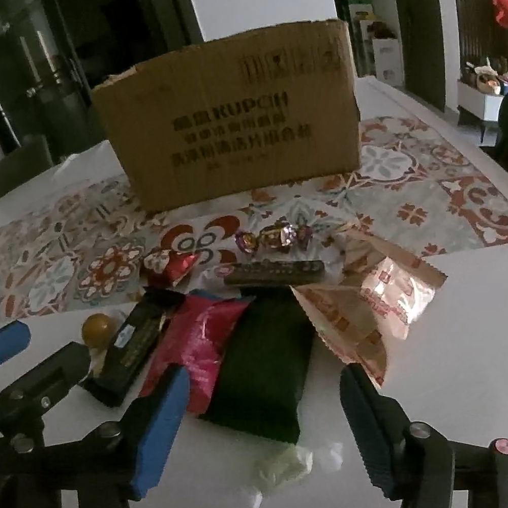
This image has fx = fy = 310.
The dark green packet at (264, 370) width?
4.6 cm.
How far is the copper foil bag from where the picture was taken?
14.7 cm.
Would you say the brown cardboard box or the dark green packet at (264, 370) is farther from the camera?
The brown cardboard box.
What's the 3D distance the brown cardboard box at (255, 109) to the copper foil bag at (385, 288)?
18.6 cm.
